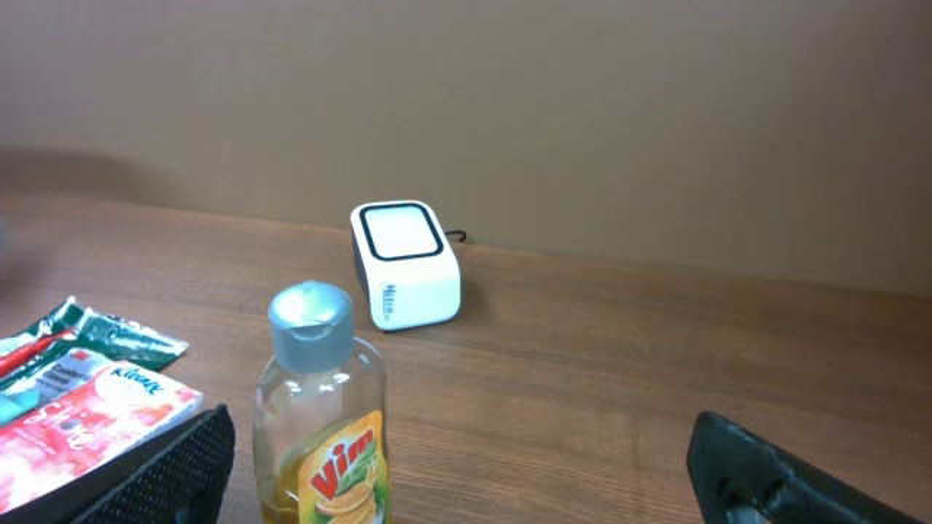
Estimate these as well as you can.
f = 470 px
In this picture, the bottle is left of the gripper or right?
Left.
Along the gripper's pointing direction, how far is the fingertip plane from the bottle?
7.2 cm.
